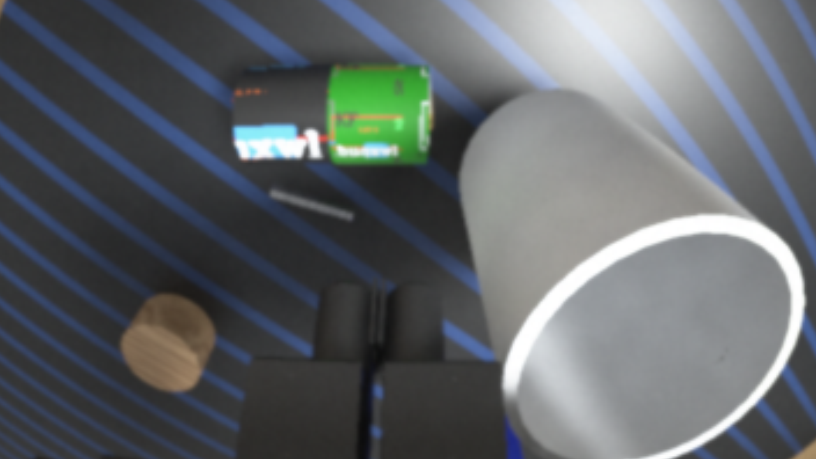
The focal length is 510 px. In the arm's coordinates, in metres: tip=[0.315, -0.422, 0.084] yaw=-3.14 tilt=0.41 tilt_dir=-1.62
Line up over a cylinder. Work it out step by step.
Cylinder: pixel (168, 341)
Spot straight below the gripper: (392, 182)
Offset right in the image ≈ -0.100 m
Offset up in the image ≈ -0.061 m
Image right, in the arm's axes = (cos(yaw), sin(yaw)) = (cos(-3.14), sin(-3.14)) = (-1.000, -0.002)
Image up, in the arm's axes = (-sin(yaw), cos(yaw)) = (0.002, -1.000)
Move = offset right × image right + offset up × image up = -0.100 × (-1.000, -0.002) + (-0.061) × (0.002, -1.000) = (0.100, 0.061) m
Target = tip + move = (0.315, -0.422) + (0.100, 0.061) = (0.415, -0.361) m
Distance to move = √(0.100² + 0.061²) = 0.117 m
Lined up already (within 0.02 m)? 0.117 ≥ 0.02, so no
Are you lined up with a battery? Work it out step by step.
Battery: pixel (332, 114)
Spot straight below the gripper: (392, 182)
Offset right in the image ≈ -0.017 m
Offset up in the image ≈ 0.036 m
Image right, in the arm's axes = (cos(yaw), sin(yaw)) = (cos(-3.14), sin(-3.14)) = (-1.000, -0.002)
Image up, in the arm's axes = (-sin(yaw), cos(yaw)) = (0.002, -1.000)
Move = offset right × image right + offset up × image up = -0.017 × (-1.000, -0.002) + 0.036 × (0.002, -1.000) = (0.017, -0.036) m
Target = tip + move = (0.315, -0.422) + (0.017, -0.036) = (0.332, -0.458) m
Distance to move = √(0.017² + (-0.036)²) = 0.040 m
Lined up (within 0.02 m)? 0.040 ≥ 0.02, so no
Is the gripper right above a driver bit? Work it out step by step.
Driver bit: pixel (311, 202)
Spot straight below the gripper: (392, 182)
Offset right in the image ≈ -0.031 m
Offset up in the image ≈ -0.006 m
Image right, in the arm's axes = (cos(yaw), sin(yaw)) = (cos(-3.14), sin(-3.14)) = (-1.000, -0.002)
Image up, in the arm's axes = (-sin(yaw), cos(yaw)) = (0.002, -1.000)
Move = offset right × image right + offset up × image up = -0.031 × (-1.000, -0.002) + (-0.006) × (0.002, -1.000) = (0.031, 0.006) m
Target = tip + move = (0.315, -0.422) + (0.031, 0.006) = (0.346, -0.416) m
Distance to move = √(0.031² + 0.006²) = 0.032 m
Lined up (within 0.02 m)? 0.032 ≥ 0.02, so no
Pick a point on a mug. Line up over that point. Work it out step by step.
Mug: pixel (640, 316)
Spot straight below the gripper: (392, 182)
Offset right in the image ≈ 0.085 m
Offset up in the image ≈ -0.025 m
Image right, in the arm's axes = (cos(yaw), sin(yaw)) = (cos(-3.14), sin(-3.14)) = (-1.000, -0.002)
Image up, in the arm's axes = (-sin(yaw), cos(yaw)) = (0.002, -1.000)
Move = offset right × image right + offset up × image up = 0.085 × (-1.000, -0.002) + (-0.025) × (0.002, -1.000) = (-0.085, 0.025) m
Target = tip + move = (0.315, -0.422) + (-0.085, 0.025) = (0.230, -0.397) m
Distance to move = √((-0.085)² + 0.025²) = 0.089 m
Lined up already (within 0.02 m)? 0.089 ≥ 0.02, so no
